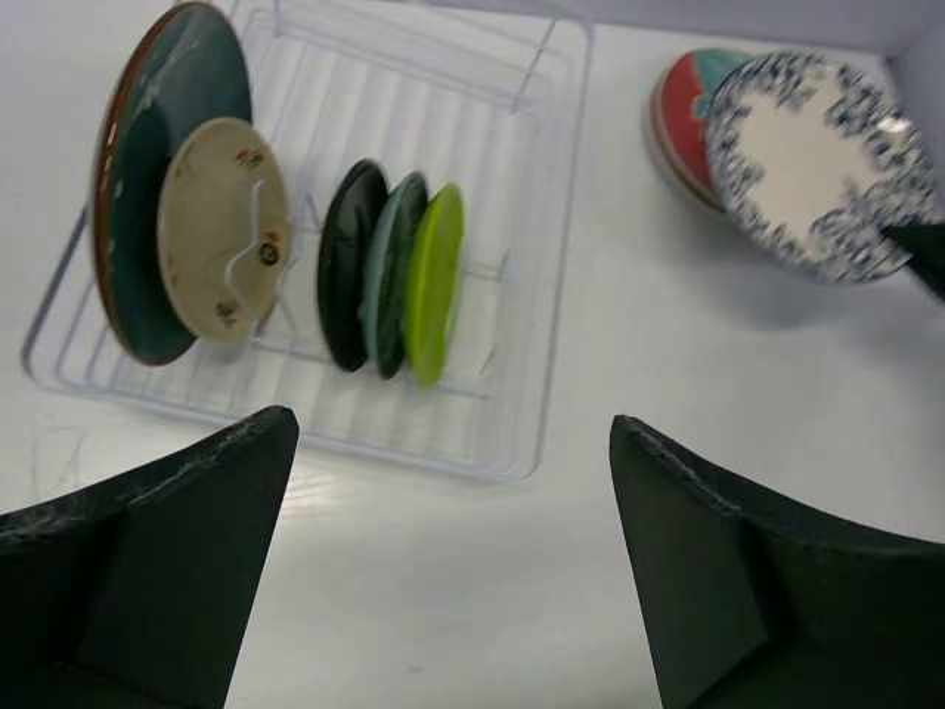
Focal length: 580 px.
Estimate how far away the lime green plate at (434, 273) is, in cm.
38.4
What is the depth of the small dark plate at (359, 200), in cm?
37.8
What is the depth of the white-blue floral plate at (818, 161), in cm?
50.6
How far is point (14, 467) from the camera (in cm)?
39.2
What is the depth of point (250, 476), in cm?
12.3
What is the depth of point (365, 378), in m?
0.472
